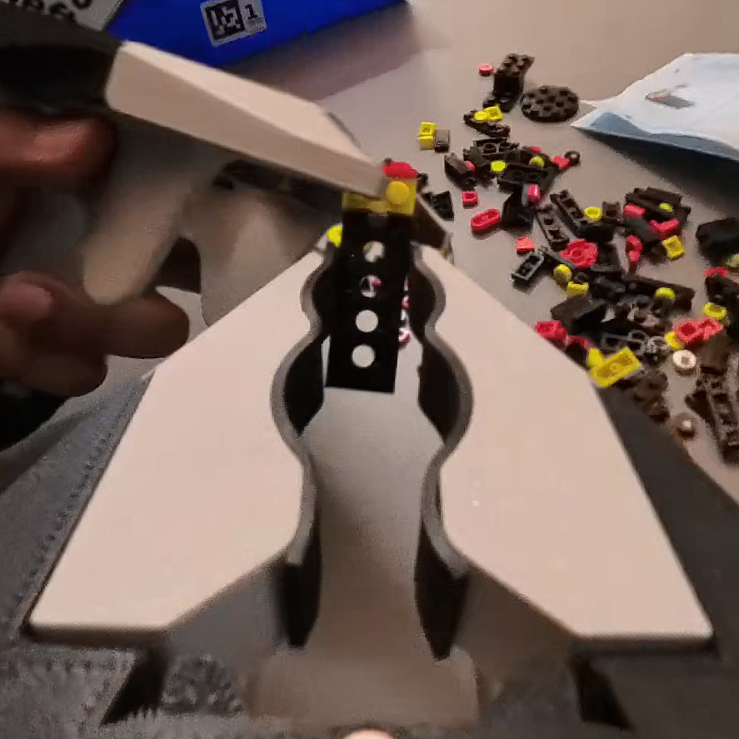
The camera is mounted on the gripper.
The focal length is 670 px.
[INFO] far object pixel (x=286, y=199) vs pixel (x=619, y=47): pixel (x=619, y=47)
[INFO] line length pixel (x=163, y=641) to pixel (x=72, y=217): 15.3 centimeters
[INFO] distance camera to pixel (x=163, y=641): 6.6 centimeters
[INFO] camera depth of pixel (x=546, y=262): 29.1 centimeters
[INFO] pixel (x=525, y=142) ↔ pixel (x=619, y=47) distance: 11.3 centimeters
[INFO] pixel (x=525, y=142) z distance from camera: 35.2 centimeters
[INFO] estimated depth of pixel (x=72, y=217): 18.6 centimeters
